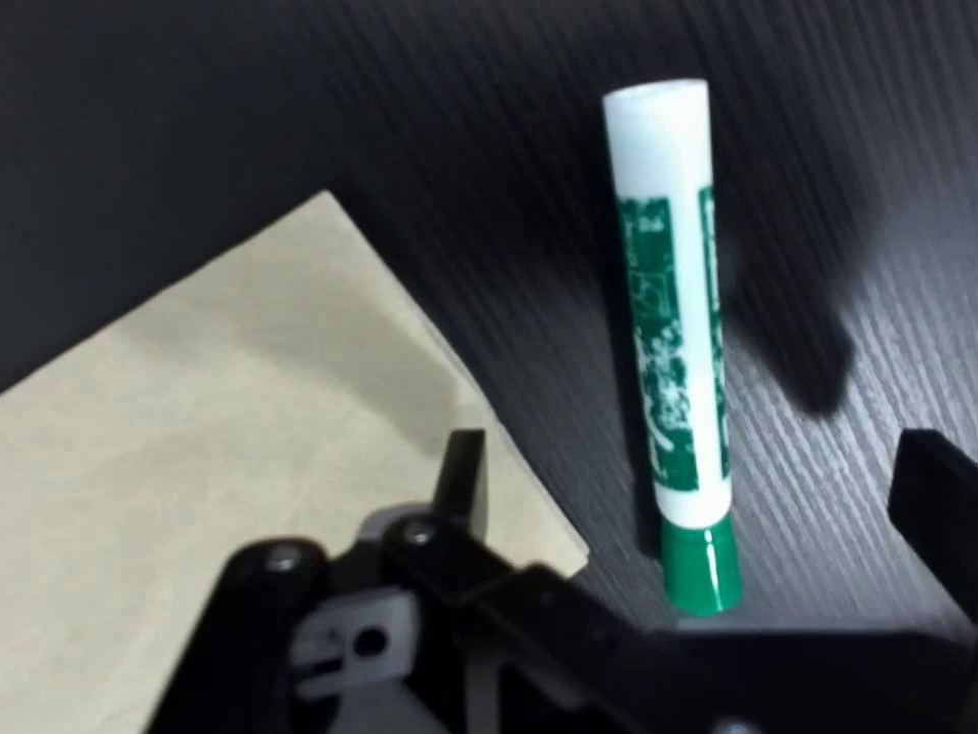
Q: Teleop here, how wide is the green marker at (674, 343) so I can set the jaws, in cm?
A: Around 1.7 cm, I'd say.
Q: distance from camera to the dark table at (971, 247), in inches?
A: Estimated at 6.4 in.
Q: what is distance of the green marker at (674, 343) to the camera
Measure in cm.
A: Maybe 14.8 cm.
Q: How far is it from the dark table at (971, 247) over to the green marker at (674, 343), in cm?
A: About 7.0 cm, straight-line.
